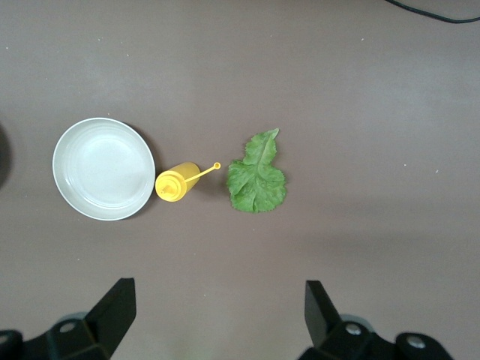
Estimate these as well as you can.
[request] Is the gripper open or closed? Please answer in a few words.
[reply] The gripper is open.
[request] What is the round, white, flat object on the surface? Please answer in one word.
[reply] Plate
[request] Along the tool's pointing axis, how far past the tip is the lettuce leaf located at (257, 175), in cm?
[reply] 39.5
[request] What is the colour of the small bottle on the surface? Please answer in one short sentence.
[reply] The small bottle is yellow.
[request] can u tell if the lettuce leaf located at (257, 175) is left or right of gripper
[reply] right
[request] vertical gripper-frame offset to the lettuce leaf located at (257, 175), in cm? Use signs: + is down.
[reply] -2.6
